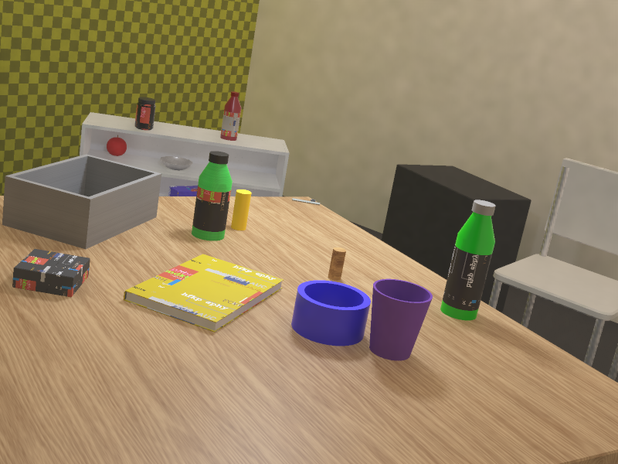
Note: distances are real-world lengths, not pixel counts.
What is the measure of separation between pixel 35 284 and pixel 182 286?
7.13 inches

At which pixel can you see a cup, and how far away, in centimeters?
(397, 317), 99.7 centimeters

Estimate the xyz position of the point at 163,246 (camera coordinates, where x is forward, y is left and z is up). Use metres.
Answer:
(1.266, 0.218, -0.021)

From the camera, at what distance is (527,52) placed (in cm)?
417.7

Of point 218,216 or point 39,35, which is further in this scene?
point 39,35

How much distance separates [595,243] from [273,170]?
126.0cm

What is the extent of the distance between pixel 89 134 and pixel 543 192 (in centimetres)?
226.9

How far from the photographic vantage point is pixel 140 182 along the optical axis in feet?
4.29

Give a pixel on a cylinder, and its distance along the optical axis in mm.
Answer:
(337, 264), 1243 mm

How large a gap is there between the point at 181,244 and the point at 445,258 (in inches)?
102.83

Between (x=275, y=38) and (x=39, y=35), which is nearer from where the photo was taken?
(x=39, y=35)

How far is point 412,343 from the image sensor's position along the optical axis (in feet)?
3.36

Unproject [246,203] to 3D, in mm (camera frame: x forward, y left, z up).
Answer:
(1386, 103, 46)

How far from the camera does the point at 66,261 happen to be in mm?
1076

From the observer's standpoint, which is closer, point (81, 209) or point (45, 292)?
point (45, 292)

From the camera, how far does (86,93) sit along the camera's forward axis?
4.37m

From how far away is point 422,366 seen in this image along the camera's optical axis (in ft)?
3.35

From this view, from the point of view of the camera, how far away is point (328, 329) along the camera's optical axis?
102.6 cm

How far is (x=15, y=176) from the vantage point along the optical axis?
1223 mm
